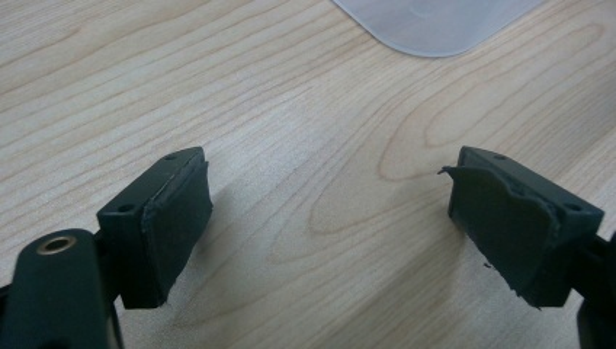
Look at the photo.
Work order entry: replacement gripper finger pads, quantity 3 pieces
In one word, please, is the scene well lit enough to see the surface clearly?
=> Yes
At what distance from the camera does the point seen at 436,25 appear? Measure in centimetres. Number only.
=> 13.7
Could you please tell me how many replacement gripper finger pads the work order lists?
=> The work order lists 3 pieces.
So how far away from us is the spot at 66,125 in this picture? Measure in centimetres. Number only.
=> 11.7
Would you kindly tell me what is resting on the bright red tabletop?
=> The tabletop is actually pale with a wood-grain pattern, not bright red, and a translucent plastic item is on it.
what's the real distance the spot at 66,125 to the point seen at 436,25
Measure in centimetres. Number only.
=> 15.5
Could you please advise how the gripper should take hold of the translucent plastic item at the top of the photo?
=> Gently, by its edge
